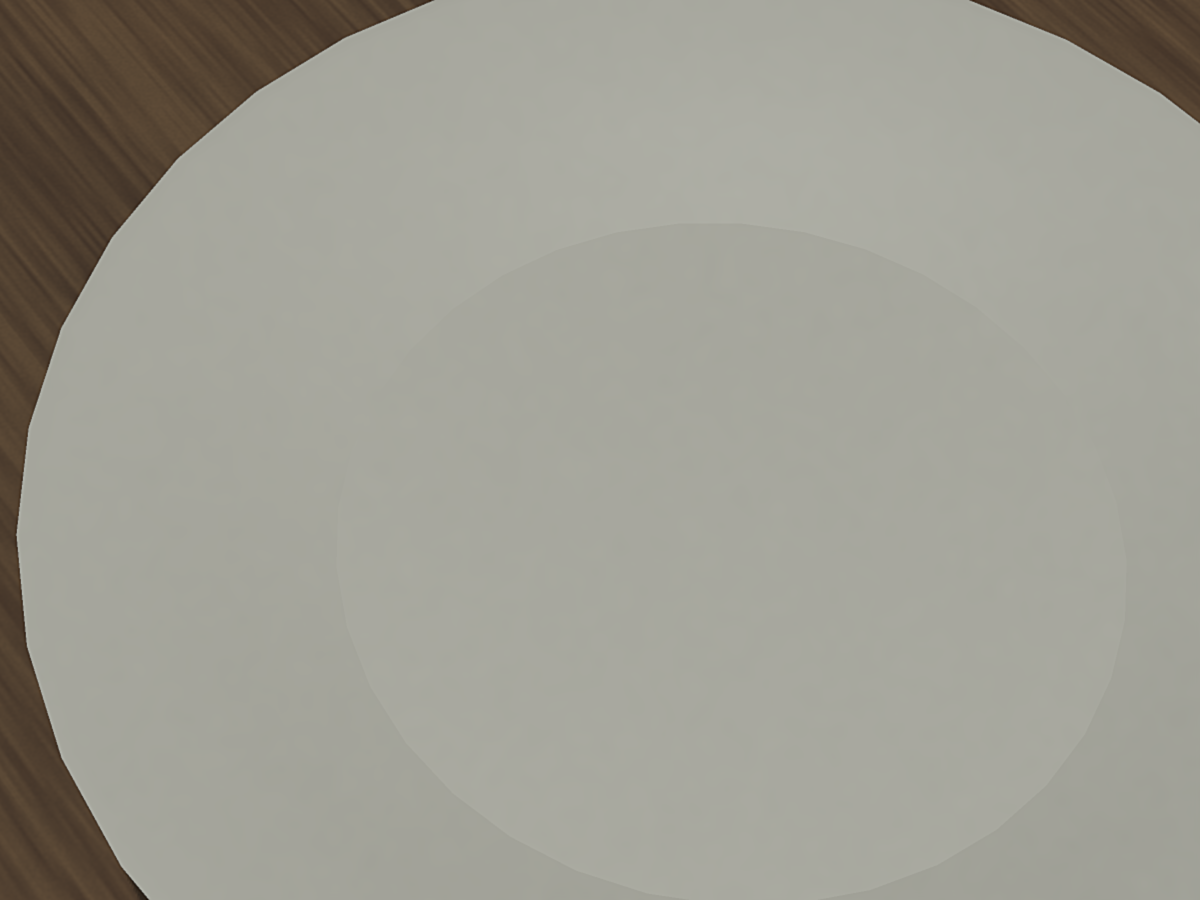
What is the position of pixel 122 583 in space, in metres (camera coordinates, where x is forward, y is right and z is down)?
(0.391, -0.077, 0.022)

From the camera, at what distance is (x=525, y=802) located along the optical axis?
1.270 feet

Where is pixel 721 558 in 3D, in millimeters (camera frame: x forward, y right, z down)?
(413, 21, 19)

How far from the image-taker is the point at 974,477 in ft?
1.393

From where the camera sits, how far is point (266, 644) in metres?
0.396

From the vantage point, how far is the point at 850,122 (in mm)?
458

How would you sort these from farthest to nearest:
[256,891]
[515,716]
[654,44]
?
1. [654,44]
2. [515,716]
3. [256,891]

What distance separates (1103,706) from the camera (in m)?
0.401

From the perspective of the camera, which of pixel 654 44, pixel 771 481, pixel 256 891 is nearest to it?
pixel 256 891

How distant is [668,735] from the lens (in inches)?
15.54

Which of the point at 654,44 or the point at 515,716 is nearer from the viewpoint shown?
the point at 515,716

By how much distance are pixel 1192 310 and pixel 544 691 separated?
138mm

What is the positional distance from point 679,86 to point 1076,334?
3.48 inches

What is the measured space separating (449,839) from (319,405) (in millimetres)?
86

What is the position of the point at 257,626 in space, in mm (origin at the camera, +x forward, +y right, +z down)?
(397, -56, 29)

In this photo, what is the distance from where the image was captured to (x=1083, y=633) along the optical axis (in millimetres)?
408

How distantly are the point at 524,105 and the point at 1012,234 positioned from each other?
0.094 meters

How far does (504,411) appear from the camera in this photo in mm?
428

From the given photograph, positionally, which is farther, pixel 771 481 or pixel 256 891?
pixel 771 481

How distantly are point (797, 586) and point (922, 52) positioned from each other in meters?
0.113

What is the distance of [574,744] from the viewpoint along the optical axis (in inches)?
15.48

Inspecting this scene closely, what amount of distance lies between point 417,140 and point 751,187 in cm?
6.3
